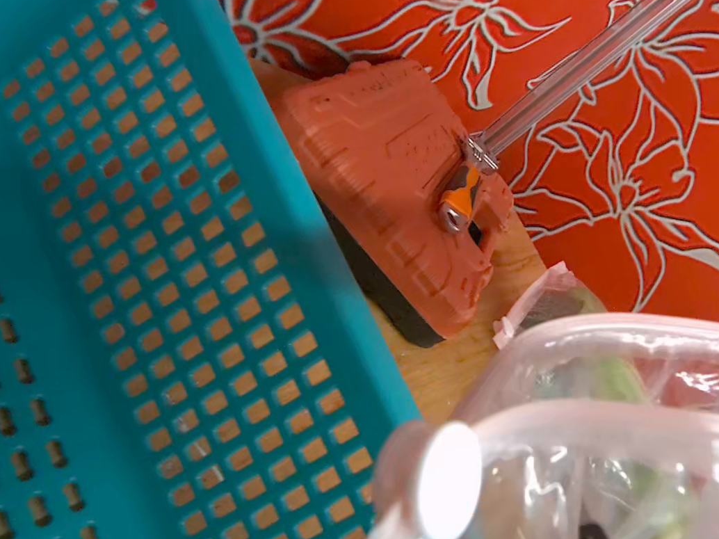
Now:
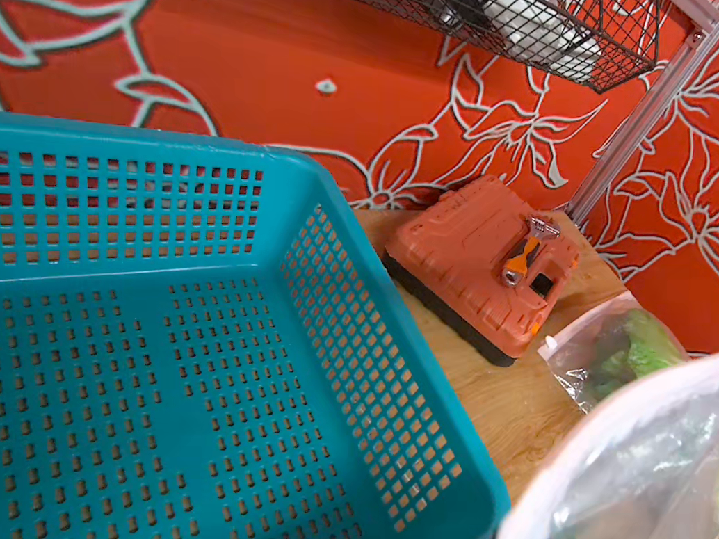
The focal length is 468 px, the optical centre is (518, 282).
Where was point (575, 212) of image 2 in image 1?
[488, 147]
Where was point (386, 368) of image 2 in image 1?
[278, 377]
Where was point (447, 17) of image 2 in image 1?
out of view
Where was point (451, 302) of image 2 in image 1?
[364, 240]
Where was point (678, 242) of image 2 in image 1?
[599, 213]
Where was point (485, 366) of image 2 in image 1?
[397, 343]
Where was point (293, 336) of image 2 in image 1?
[25, 257]
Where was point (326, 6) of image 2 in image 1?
out of view
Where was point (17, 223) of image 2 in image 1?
out of view
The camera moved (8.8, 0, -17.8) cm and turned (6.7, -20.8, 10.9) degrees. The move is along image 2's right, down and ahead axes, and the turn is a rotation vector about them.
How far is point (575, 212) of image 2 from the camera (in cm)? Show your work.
In image 1: (488, 147)
Lens distortion: small, but non-square pixels can throw off triangulation
Estimated depth ≈ 96.8 cm
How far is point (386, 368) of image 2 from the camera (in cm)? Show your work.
In image 1: (278, 377)
Lens distortion: small
With the camera's turn undone = (278, 377) rotated by (-6.7, 20.8, -10.9) degrees = (486, 449)
Shift in x = 486 − 386 = 100 px
Pixels from centre = 486 − 518 = -32 px
Depth = (focal length × move right − pixels from centre × move ahead) ÷ shift = (468 × 8.8 − (-32) × (-17.8)) ÷ 100 = (4118.4 − 569.6) ÷ 100 = 3548.8 ÷ 100 = 35.5 cm
